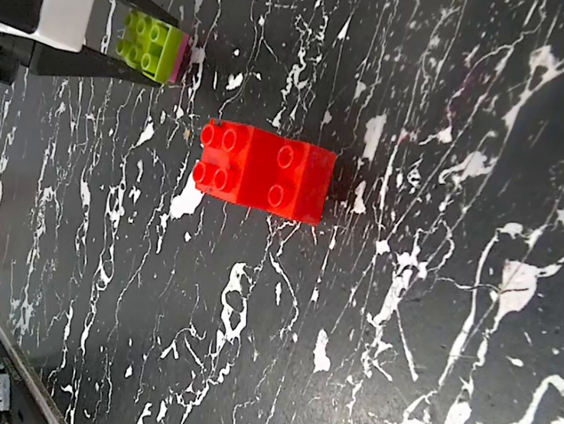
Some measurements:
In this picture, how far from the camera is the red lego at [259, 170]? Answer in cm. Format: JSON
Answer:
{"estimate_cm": 22.4}
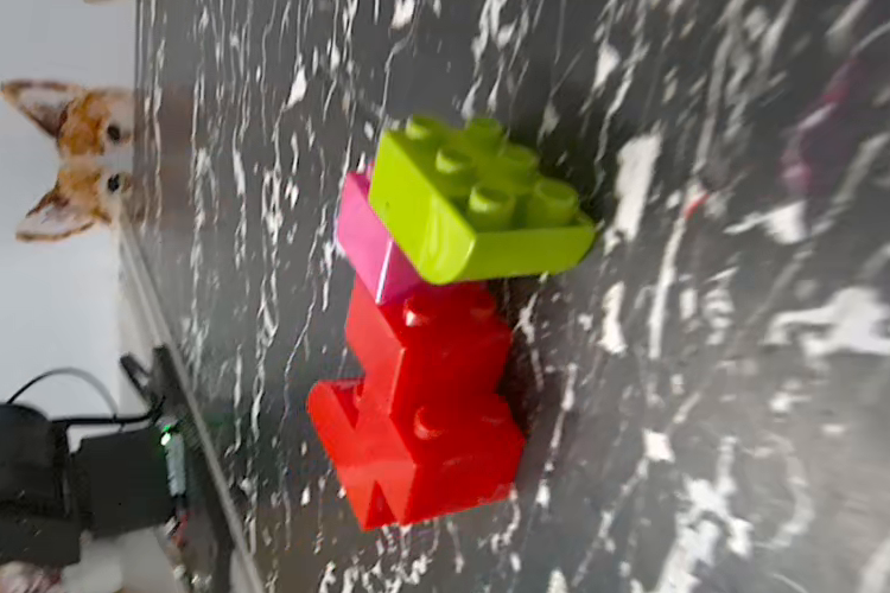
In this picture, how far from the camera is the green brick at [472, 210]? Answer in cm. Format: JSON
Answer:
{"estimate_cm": 16.2}
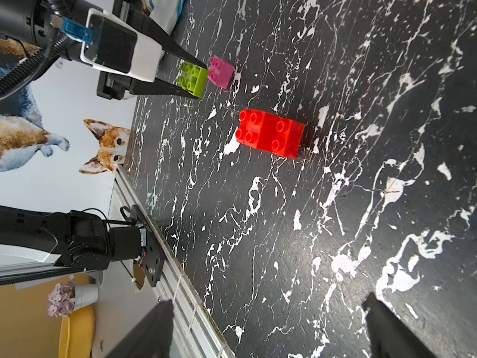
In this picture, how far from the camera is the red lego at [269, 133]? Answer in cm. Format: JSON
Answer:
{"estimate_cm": 22.8}
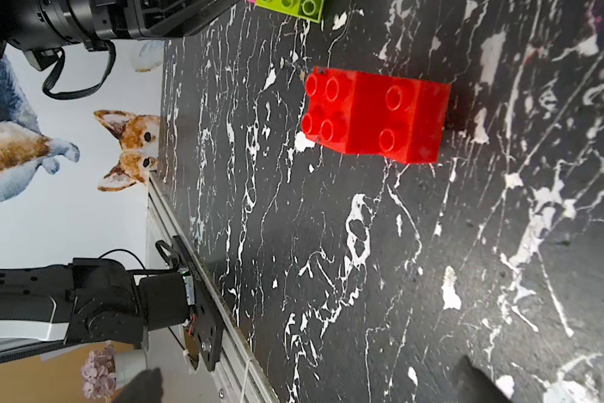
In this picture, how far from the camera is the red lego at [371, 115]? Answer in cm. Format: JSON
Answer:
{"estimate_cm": 16.1}
